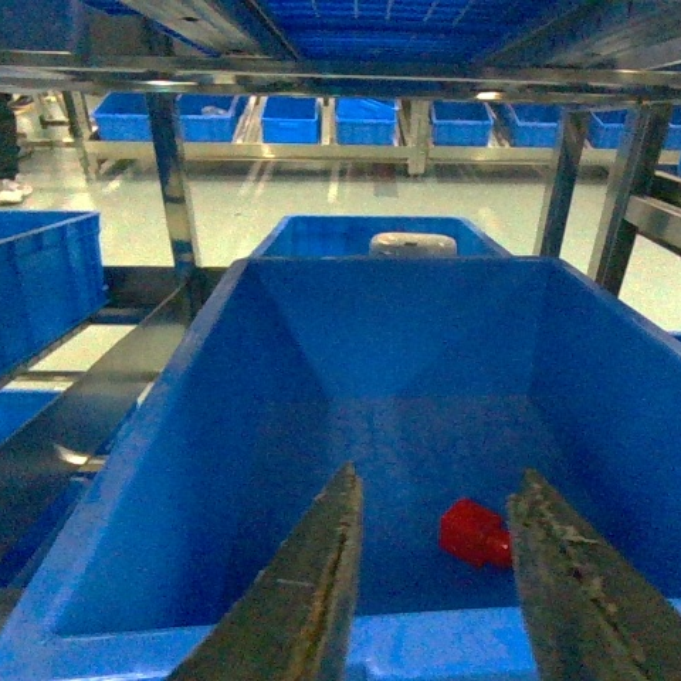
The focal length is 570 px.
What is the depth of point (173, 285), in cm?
107.0
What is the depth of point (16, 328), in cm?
76.7
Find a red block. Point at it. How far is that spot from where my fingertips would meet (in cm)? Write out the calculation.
Where the fingertips would meet: pixel (435, 481), depth ~ 10.1 cm
Red block: pixel (475, 534), depth ~ 42.4 cm
Forward = object depth - fingertip depth = 42.4 - 10.1 = 32.3 cm
Right of the fingertips ~ 5.9 cm
Down from the fingertips ~ 11.3 cm
Total distance = sqrt(forward**2 + right**2 + down**2) = sqrt(32.3**2 + 5.9**2 + 11.3**2) = 34.7 cm
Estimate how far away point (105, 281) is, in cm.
106.3
